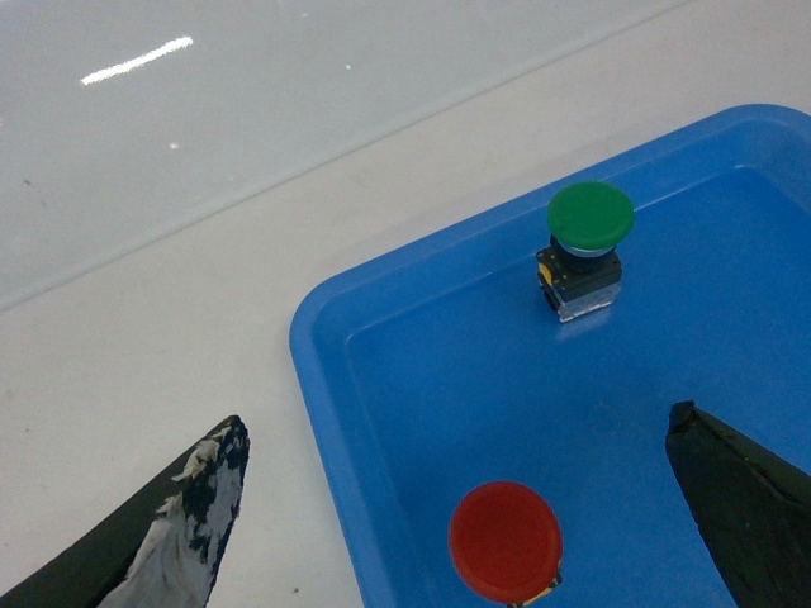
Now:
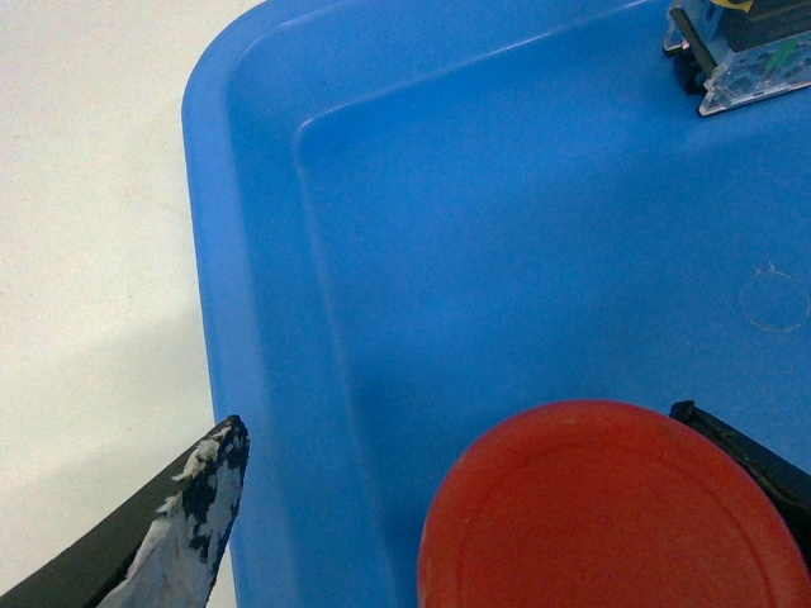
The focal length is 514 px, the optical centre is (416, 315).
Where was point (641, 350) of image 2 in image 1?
[541, 451]
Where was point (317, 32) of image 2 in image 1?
[355, 292]
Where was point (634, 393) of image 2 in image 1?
[539, 474]
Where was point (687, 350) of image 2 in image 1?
[563, 449]
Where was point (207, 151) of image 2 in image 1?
[307, 366]
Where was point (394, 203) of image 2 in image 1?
[405, 380]
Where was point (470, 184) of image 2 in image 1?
[445, 366]
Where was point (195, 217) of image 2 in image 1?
[308, 404]
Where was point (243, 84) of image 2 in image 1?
[318, 322]
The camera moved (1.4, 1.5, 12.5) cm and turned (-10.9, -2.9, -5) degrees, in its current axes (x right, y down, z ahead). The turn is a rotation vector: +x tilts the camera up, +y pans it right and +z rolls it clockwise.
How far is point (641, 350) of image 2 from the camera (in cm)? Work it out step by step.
Same point in image 1: (541, 451)
Lens distortion: small
Without the rotation = (541, 451) rotated by (10.9, 2.9, 5) degrees = (556, 363)
Shift in x = 556 - 641 = -85 px
Pixels from centre = 556 - 416 = 140 px
Depth = (focal length * move right - pixels from centre * move ahead) / shift = (514 * 1.4 - 140 * 12.5) / (-85) = (719.6 - 1750) / (-85) = -1030.4 / (-85) = 12.1 cm
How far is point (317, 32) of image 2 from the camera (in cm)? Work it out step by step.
Same point in image 1: (355, 292)
Lens distortion: small
Without the rotation = (355, 292) rotated by (10.9, 2.9, 5) degrees = (387, 188)
Shift in y = 188 - 32 = 156 px
Pixels from centre = 188 - 315 = -127 px
Depth = (focal length * move down - pixels from centre * move ahead) / shift = (514 * 1.5 - (-127) * 12.5) / 156 = (771 - (-1587.5)) / 156 = 2358.5 / 156 = 15.1 cm
